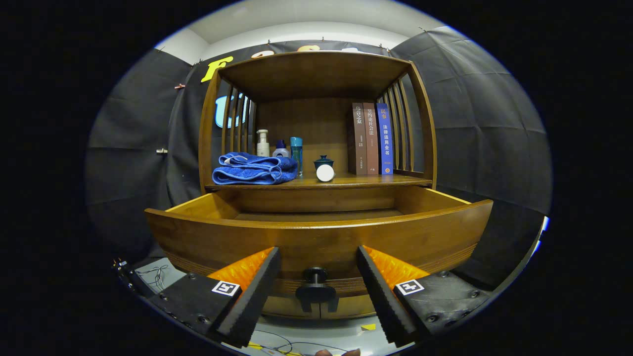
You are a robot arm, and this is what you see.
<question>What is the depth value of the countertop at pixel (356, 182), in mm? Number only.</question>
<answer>319</answer>
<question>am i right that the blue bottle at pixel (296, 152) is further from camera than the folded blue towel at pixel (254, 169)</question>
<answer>Yes.</answer>
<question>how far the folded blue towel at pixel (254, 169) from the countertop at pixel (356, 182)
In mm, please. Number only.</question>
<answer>212</answer>
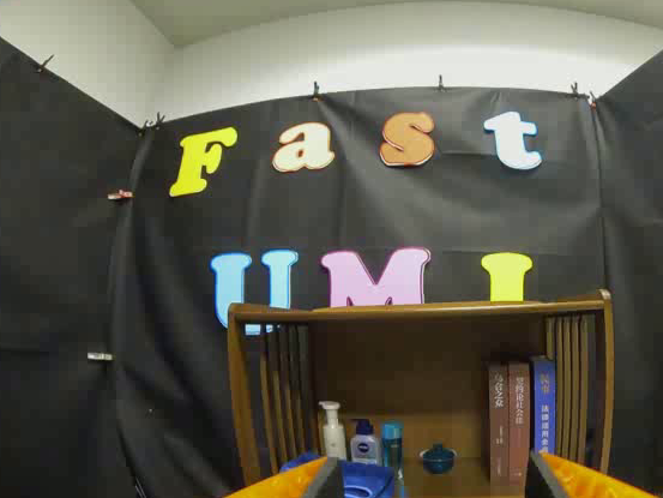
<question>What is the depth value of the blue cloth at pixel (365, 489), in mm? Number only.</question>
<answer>493</answer>
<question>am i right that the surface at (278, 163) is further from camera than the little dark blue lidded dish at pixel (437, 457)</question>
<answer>Yes.</answer>
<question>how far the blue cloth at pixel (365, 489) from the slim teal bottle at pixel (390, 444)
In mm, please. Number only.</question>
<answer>167</answer>
